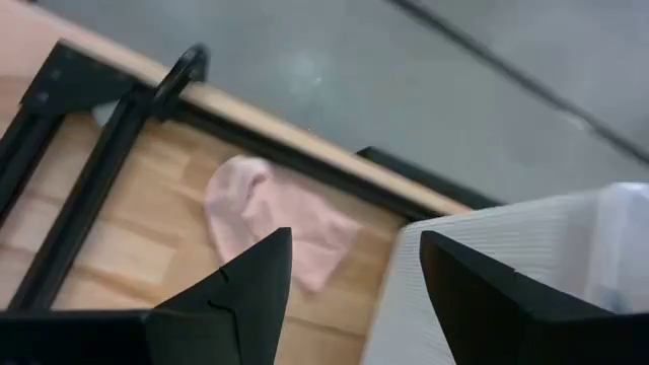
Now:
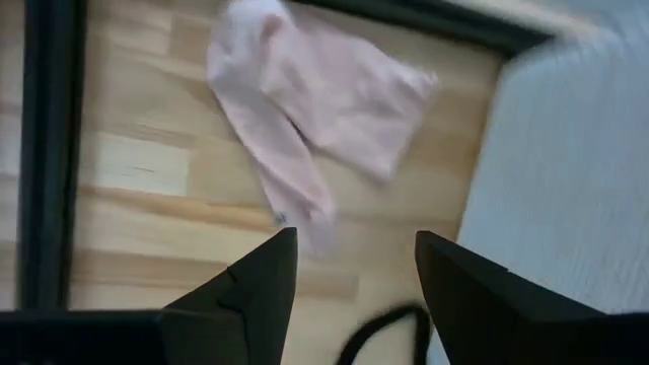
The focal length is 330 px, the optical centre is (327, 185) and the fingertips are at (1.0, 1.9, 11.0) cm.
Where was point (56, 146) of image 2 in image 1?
[76, 231]
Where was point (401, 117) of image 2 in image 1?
[333, 248]
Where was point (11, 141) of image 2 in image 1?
[41, 223]
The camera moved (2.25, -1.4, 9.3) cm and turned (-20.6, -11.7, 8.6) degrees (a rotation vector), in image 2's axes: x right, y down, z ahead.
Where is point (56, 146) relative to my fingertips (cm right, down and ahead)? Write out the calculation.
Same point in image 1: (76, 231)
Lens distortion: small
Without the rotation = (76, 231) rotated by (20.6, 11.7, -8.6) degrees = (170, 141)
Shift in x = 170 - 56 = 114 px
Pixels from centre = 170 - 327 = -157 px
Depth = (focal length * move right - pixels from centre * move ahead) / shift = (330 * 2.25 - (-157) * 9.3) / 114 = (742.5 - (-1460.1)) / 114 = 2202.6 / 114 = 19.3 cm
Right of the camera ~ -16.1 cm
Down from the camera ~ -2.3 cm
From the fingertips = (right, down, depth) - fingertips = (-16.1, -2.3, 19.3) - (1.0, 1.9, 11.0) = (-17.1, -4.2, 8.3) cm
Would the fingertips close on that exact spot? no
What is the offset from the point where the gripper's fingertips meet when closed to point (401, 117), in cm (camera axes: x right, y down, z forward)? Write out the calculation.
Same point in image 1: (333, 248)
Lens distortion: small
Without the rotation = (333, 248) rotated by (20.6, 11.7, -8.6) degrees = (403, 121)
Shift in y = 121 - 117 = 4 px, too small to triangulate
Estimated depth ~ 23.7 cm
Right of the camera = (x - centre x) * depth / focal length = (401 - 327) * 23.7 / 330 = 5.3 cm
Down from the camera = (y - centre y) * depth / focal length = (117 - 185) * 23.7 / 330 = -4.9 cm
From the fingertips = (right, down, depth) - fingertips = (5.3, -4.9, 23.7) - (1.0, 1.9, 11.0) = (4.3, -6.8, 12.7) cm
Would the fingertips close on that exact spot? no
